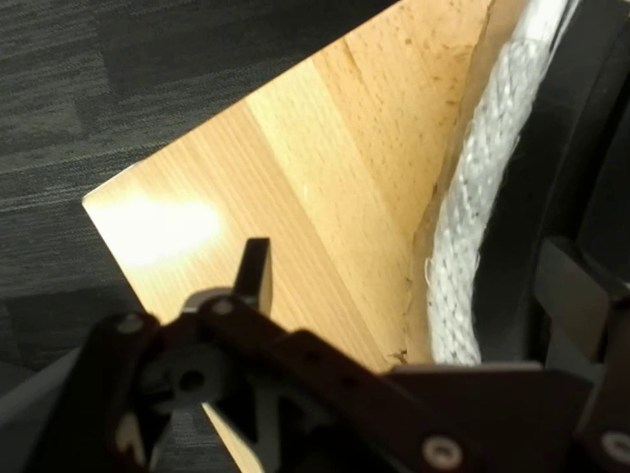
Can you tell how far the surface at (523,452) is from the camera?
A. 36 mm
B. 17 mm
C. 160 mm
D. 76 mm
D.
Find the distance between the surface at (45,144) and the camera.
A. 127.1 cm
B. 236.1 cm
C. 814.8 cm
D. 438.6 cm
A.
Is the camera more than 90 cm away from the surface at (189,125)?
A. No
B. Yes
B.
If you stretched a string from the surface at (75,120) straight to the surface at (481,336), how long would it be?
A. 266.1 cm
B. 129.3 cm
B.
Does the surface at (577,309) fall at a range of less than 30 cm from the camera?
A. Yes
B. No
A.
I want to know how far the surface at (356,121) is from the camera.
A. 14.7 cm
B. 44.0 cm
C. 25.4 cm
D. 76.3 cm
C.
